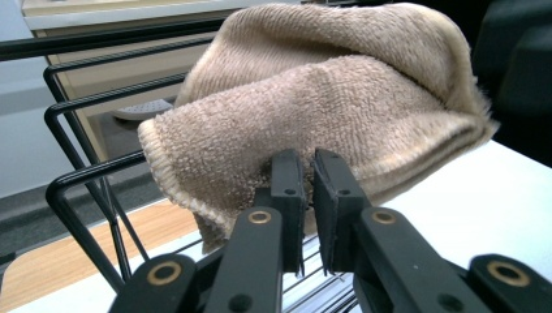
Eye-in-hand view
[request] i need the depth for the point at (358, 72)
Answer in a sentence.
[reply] The image puts the point at (358, 72) at a depth of 0.124 meters.
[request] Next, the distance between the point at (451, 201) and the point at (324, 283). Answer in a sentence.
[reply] distance from the point at (451, 201) to the point at (324, 283) is roughly 0.248 meters
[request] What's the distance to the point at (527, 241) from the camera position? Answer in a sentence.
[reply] The distance between the lens and the point at (527, 241) is 0.374 meters.
